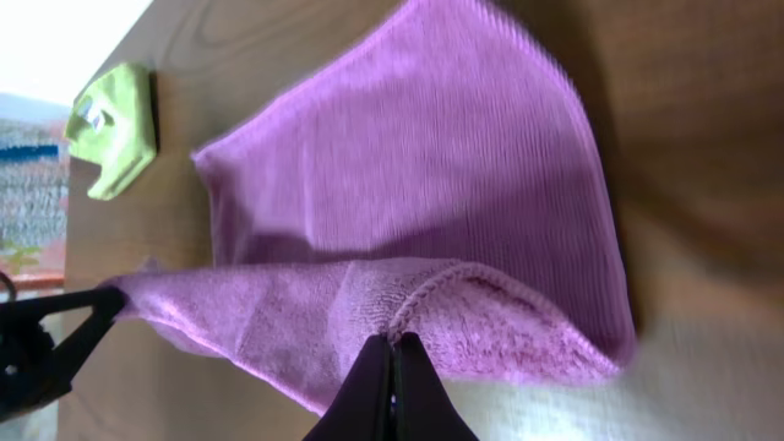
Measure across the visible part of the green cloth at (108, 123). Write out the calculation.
Actual size ≈ 14.6 cm
Endpoints: (104, 75), (115, 195)
Size in the image = √((115 − 104)² + (195 − 75)²) = 121 px
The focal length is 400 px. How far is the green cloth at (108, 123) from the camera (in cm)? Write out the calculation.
Distance from the camera = focal length × actual size ÷ size in the image = 400 × 14.6 ÷ 121 = 48.3 cm
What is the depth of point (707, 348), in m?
0.119
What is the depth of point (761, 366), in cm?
11.1
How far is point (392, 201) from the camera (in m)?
0.200
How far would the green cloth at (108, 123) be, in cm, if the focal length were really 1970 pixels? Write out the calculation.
Distance from the camera = focal length × actual size ÷ size in the image = 1970 × 14.6 ÷ 121 = 237.7 cm
